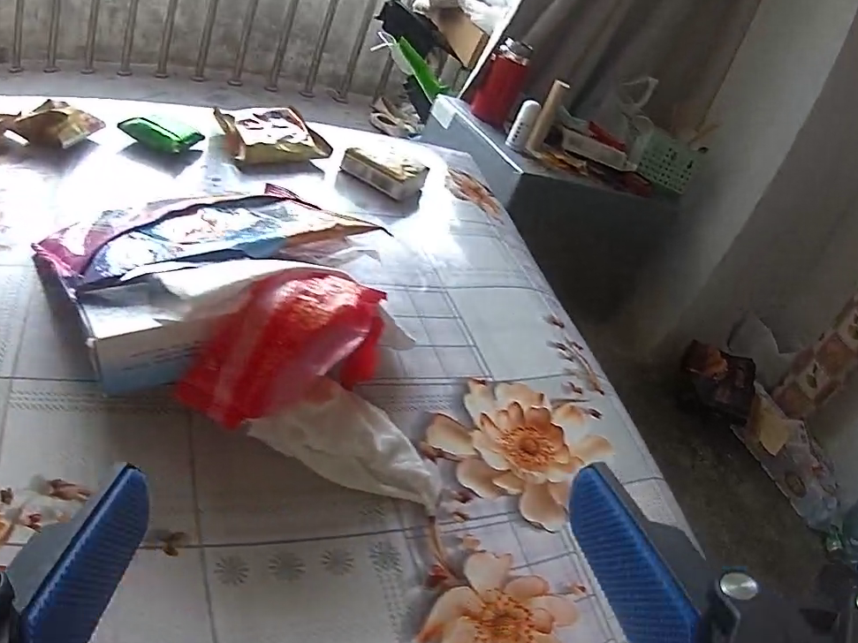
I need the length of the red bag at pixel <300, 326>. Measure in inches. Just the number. 3.9
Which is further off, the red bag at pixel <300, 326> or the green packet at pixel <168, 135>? green packet
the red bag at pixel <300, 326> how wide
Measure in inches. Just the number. 2.3
